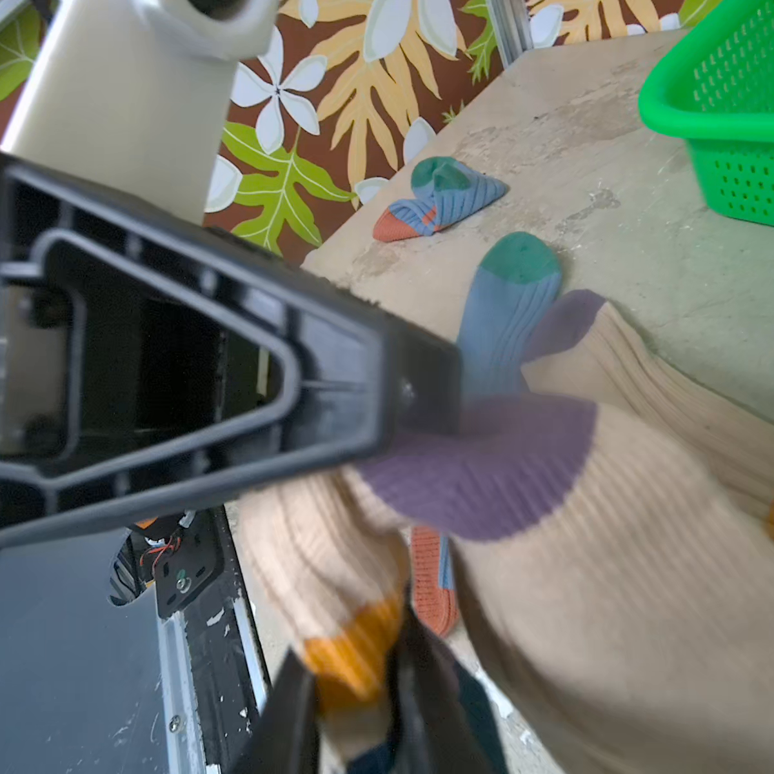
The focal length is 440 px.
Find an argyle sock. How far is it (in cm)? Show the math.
Position in the image: (453, 189)
Edges: (375, 224), (476, 172)
Size in the image = sqrt((476 - 375)**2 + (224 - 172)**2) = 114 px
Actual size ~ 13.2 cm
Distance = focal length * actual size / size in the image = 440 * 13.2 / 114 = 50.9 cm
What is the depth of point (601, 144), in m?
0.447
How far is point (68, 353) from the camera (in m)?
0.088
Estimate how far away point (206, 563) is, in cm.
39.9
